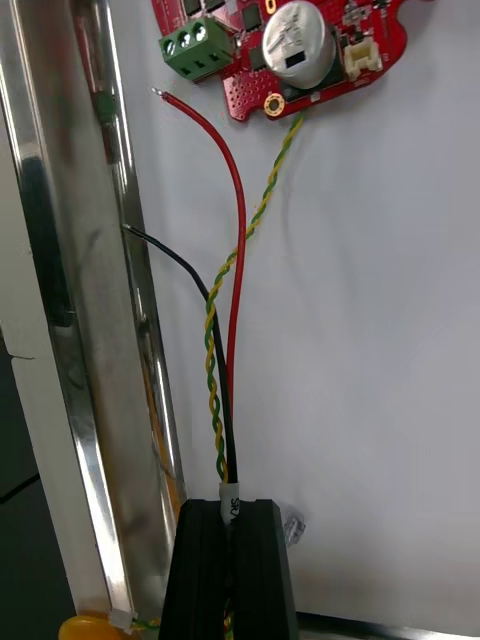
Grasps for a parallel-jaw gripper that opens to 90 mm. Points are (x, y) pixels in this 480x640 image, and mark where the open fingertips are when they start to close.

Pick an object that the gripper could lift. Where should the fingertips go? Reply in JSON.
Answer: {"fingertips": [[156, 327], [299, 351]]}

